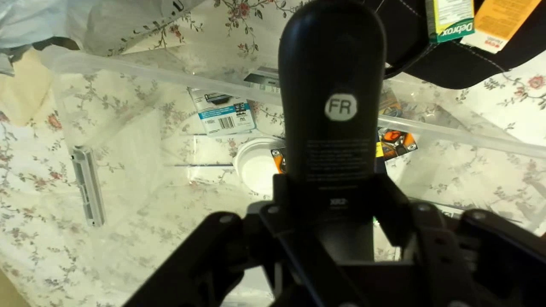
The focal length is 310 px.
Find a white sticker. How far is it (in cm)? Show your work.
Pixel: (340, 108)
Opposite edges: (325, 107), (356, 107)
Apparent size = 356 − 325 = 31 px
True size ≈ 1.4 cm
Distance = focal length × true size / apparent size = 310 × 1.4 / 31 = 14.0 cm
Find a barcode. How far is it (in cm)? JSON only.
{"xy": [226, 122], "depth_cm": 60.3}
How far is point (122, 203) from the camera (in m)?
0.706
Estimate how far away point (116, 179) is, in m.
0.642
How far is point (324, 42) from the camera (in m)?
0.129
